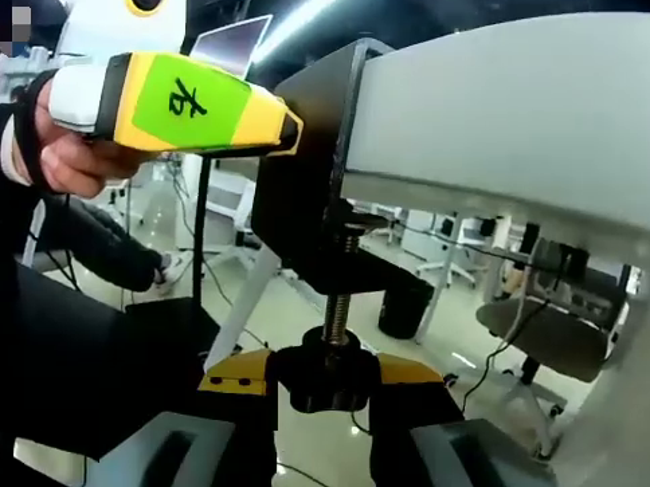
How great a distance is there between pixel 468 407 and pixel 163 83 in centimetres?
116.1

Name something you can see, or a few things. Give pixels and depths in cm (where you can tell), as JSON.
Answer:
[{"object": "black clamp fixture", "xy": [302, 183], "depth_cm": 6.2}, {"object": "desk", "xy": [556, 109]}]

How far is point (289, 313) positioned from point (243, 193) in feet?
2.151

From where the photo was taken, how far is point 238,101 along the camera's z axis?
0.052m

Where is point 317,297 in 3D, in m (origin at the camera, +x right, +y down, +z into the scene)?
(-0.044, 0.327, 1.707)

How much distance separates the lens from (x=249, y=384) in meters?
0.083

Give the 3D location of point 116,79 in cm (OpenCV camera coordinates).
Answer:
(-5.7, -4.2, 5.1)

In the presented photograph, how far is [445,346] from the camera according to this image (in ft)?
4.335

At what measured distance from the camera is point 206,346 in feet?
2.961

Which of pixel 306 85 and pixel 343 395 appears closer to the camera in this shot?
pixel 306 85

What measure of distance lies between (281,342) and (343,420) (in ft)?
1.548

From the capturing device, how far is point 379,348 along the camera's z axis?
49.04 inches

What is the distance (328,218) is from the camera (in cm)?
5.5

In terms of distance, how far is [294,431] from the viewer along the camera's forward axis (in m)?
0.705

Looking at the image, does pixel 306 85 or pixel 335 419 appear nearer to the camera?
pixel 306 85

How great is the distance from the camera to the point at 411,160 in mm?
41

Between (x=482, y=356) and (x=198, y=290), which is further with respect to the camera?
(x=482, y=356)

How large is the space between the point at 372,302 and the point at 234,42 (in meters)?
1.570
